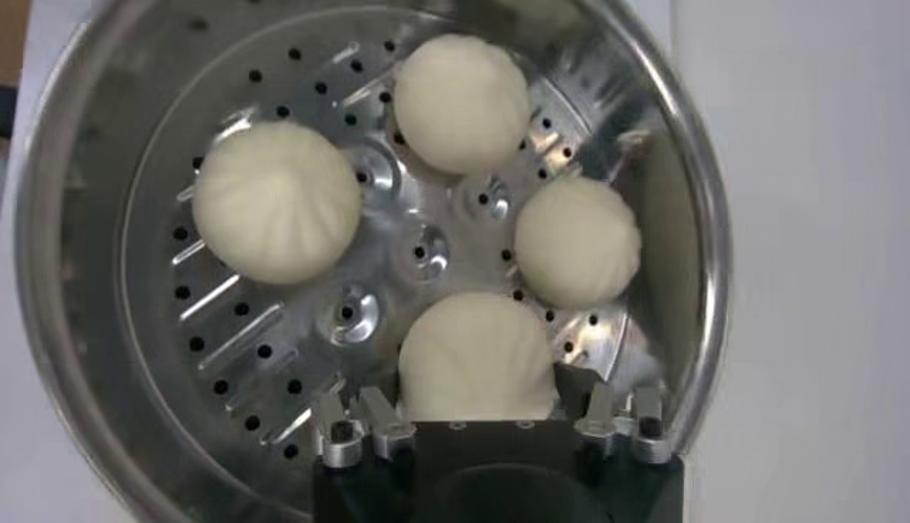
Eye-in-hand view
(1) distance camera the smooth cream-white baozi @ (276, 196)
Answer in mm. Use a full sentence.
Solution: Relative to the camera, the smooth cream-white baozi @ (276, 196) sits at a depth of 194 mm.
(2) Looking at the picture, what's the actual width of the smooth cream-white baozi @ (276, 196) in mm? Use a full sentence.
Solution: From the image, the width of the smooth cream-white baozi @ (276, 196) is estimated at 70 mm.
